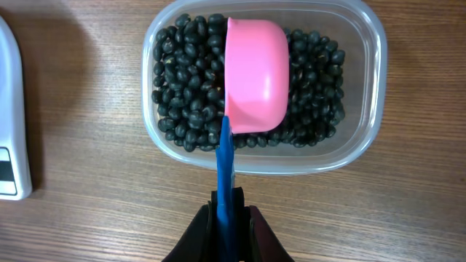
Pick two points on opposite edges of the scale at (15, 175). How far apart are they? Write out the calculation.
Real size ≈ 16.9 cm
Edges: (16, 42), (16, 199)
Size in pixels = 199 - 42 = 157 px
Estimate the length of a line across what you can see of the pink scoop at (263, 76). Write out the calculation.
Real size ≈ 3.6 cm
Edges: (225, 76), (288, 76)
Size in pixels = 288 - 225 = 63 px
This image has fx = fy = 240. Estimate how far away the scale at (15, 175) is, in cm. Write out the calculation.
Depth = focal length × real size / size in pixels = 240 × 16.9 / 157 = 25.8 cm
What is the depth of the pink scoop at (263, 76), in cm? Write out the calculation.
Depth = focal length × real size / size in pixels = 240 × 3.6 / 63 = 13.7 cm
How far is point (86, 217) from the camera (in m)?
0.27
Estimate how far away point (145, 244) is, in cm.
25.8
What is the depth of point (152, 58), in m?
0.17
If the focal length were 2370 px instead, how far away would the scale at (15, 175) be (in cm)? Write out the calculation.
Depth = focal length × real size / size in pixels = 2370 × 16.9 / 157 = 255.1 cm
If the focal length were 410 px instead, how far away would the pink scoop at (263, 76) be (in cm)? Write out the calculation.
Depth = focal length × real size / size in pixels = 410 × 3.6 / 63 = 23.4 cm
